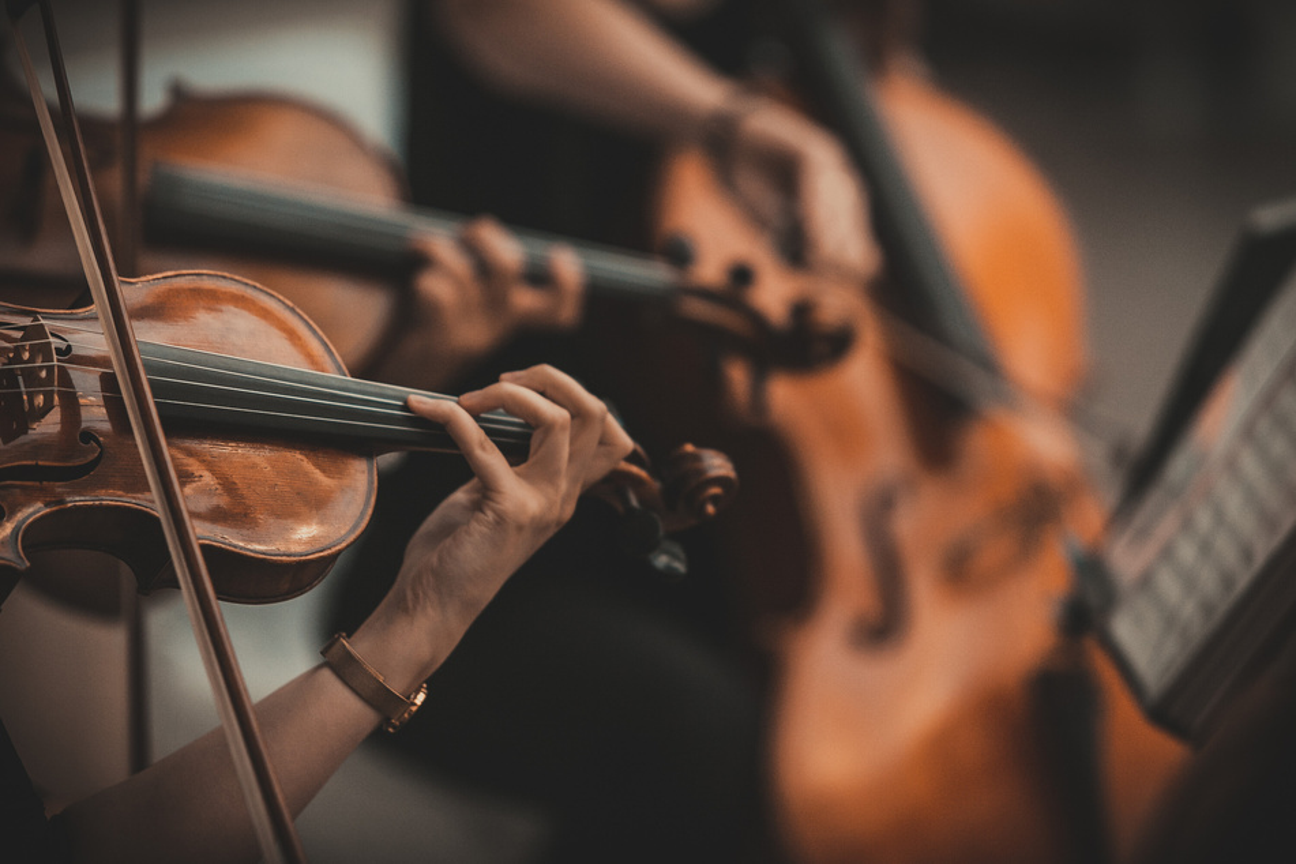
Operator: Distance, the gold bracelet seen at (371, 683) to the spot at (45, 340)?
(a) 24.0 cm (b) 38.6 cm (c) 62.2 cm
Robot: a
Operator: farther from camera: the gold bracelet or the spot at (1242, 620)?
(a) the spot at (1242, 620) (b) the gold bracelet
Robot: a
Operator: At what distance from the camera does the spot at (529, 427) appear?
(a) 45.5 cm (b) 104.0 cm (c) 68.8 cm (d) 30.1 cm
Robot: c
